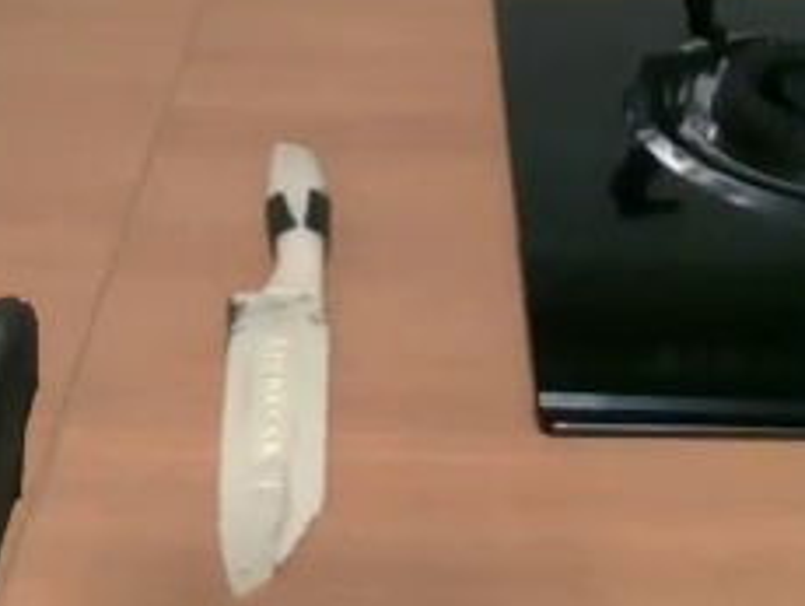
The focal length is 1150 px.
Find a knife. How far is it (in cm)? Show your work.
Position in the image: (278, 317)
Edges: (230, 368), (328, 371)
Size in pixels = sqrt((328 - 230)**2 + (371 - 368)**2) = 98 px
Physical size ~ 4.1 cm
Distance from the camera = focal length * physical size / size in pixels = 1150 * 4.1 / 98 = 48.1 cm
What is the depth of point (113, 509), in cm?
44.7
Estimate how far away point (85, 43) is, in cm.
70.1
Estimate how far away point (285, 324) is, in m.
0.50
